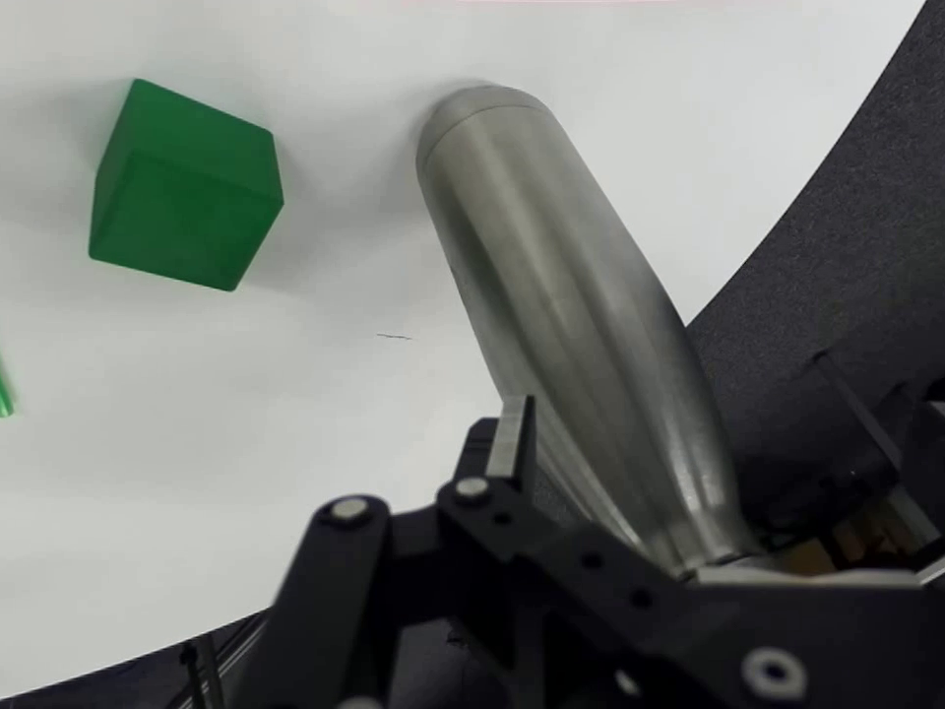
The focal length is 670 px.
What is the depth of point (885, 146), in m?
1.545
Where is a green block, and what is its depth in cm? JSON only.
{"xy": [190, 195], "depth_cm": 23.5}
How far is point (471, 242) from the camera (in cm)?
24.2
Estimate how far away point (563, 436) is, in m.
0.196
